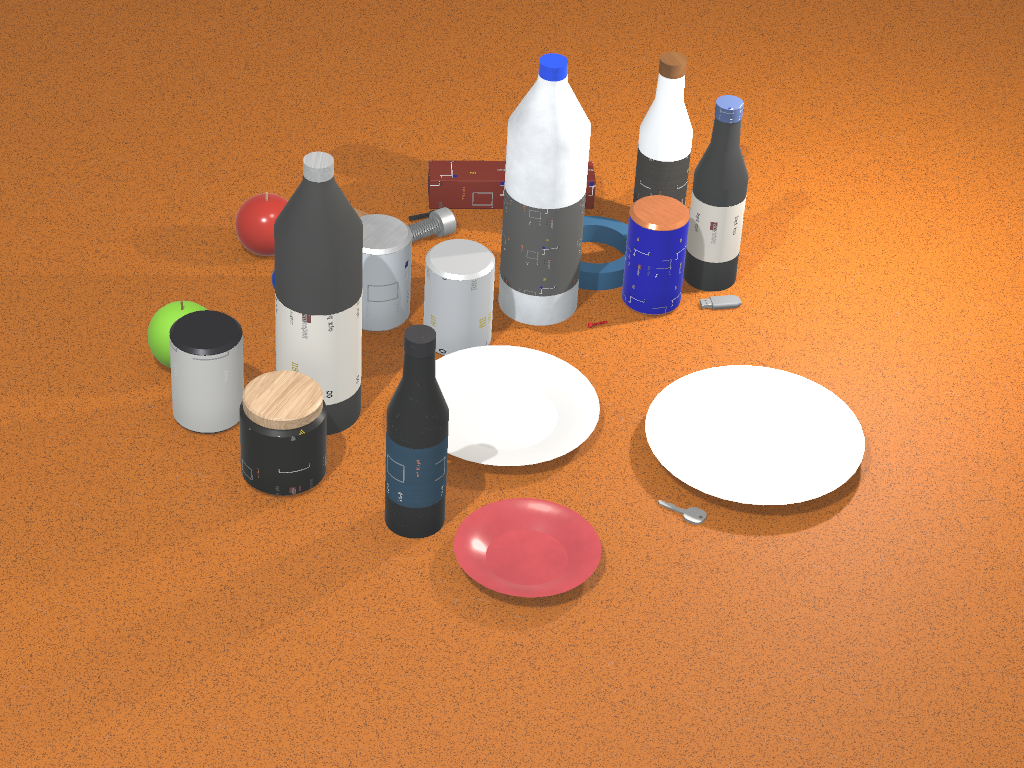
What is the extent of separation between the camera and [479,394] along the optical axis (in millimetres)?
2667

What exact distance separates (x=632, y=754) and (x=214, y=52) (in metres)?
1.283

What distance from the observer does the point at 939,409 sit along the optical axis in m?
2.691

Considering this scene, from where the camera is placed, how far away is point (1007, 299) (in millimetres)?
2854

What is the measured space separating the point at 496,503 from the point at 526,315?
325mm

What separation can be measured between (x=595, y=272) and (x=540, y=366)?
173mm

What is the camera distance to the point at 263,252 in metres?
2.829

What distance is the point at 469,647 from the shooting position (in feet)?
7.787

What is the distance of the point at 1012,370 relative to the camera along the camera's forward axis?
2750mm

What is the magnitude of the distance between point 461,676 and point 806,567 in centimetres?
37.6

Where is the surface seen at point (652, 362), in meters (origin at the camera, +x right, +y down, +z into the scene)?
(0.152, -0.023, 2.732)

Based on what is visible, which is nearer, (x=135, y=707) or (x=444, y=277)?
(x=135, y=707)

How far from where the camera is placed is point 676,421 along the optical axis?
263.7 centimetres

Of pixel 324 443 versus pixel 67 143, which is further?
pixel 67 143

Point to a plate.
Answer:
(527, 547)

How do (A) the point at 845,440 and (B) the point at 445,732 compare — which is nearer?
(B) the point at 445,732

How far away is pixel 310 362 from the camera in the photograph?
8.361 feet

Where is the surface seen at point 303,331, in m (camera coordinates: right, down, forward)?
(-0.209, -0.053, 2.526)

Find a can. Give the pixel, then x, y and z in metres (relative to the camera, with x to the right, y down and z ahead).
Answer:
(206, 371), at (-0.308, -0.013, 2.546)
